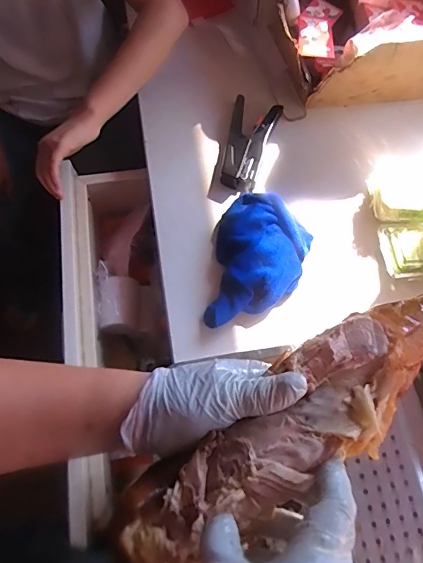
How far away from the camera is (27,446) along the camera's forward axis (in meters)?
0.34

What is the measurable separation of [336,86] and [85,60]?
2.152 ft

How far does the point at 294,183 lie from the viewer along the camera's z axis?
0.72 metres

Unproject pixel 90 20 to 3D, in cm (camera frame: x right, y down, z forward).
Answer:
(-27.1, -59.5, 101.8)

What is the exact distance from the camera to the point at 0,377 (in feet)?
1.11

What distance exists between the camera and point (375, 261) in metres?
0.64

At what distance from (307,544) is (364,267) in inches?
17.97

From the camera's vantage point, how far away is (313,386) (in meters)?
0.31

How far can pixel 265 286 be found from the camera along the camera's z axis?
1.938ft

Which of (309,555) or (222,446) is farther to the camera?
(222,446)

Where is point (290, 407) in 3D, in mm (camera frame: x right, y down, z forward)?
(56, 87, 315)

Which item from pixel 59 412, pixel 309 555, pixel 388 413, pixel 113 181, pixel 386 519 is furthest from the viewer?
pixel 113 181

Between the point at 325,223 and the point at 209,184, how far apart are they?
19.2 centimetres

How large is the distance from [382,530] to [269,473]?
29.5 centimetres

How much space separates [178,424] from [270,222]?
36.9cm

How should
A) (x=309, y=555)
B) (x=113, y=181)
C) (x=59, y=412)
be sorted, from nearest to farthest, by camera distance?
(x=309, y=555)
(x=59, y=412)
(x=113, y=181)

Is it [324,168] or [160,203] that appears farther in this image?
[324,168]

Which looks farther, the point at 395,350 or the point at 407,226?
the point at 407,226

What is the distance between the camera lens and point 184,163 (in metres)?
0.71

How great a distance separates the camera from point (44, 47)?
1044 mm

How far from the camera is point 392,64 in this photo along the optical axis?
637 mm

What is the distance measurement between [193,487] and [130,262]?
0.49 m

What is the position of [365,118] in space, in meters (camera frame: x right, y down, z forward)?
(0.277, -0.294, 0.771)
